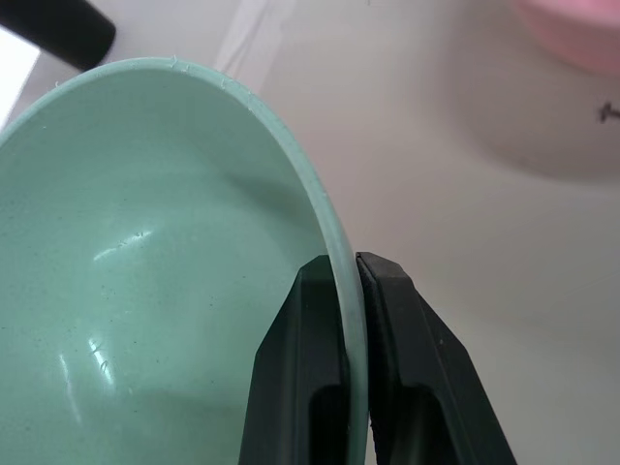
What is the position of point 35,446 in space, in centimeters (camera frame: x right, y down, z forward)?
(-10.0, 7.8, 13.7)

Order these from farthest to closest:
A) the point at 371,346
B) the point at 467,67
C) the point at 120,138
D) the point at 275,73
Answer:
1. the point at 275,73
2. the point at 467,67
3. the point at 120,138
4. the point at 371,346

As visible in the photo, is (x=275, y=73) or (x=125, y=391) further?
(x=275, y=73)

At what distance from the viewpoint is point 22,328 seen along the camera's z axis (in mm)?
145

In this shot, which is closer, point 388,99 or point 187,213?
point 187,213

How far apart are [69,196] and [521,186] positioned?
0.571 feet

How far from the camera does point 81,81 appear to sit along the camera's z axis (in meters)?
0.109

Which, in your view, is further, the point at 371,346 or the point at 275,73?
the point at 275,73

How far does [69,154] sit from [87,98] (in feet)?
0.093

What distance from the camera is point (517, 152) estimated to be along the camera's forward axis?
157 mm

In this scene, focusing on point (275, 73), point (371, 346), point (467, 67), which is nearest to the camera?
point (371, 346)

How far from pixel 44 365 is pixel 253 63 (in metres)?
0.221

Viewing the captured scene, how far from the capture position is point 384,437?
0.204 feet

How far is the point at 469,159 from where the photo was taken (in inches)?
6.57

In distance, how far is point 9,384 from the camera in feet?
0.462

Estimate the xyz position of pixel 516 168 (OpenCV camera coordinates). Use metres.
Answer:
(0.083, -0.026, 0.156)

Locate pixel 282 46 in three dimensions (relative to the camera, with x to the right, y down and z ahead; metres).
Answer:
(-0.020, -0.125, 0.259)

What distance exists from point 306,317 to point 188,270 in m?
0.082

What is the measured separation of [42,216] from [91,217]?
0.058 ft

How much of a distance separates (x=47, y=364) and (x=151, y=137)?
99mm

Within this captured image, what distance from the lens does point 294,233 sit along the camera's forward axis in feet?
0.369

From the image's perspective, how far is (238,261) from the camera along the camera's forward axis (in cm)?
12.6

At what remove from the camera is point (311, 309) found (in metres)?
0.066
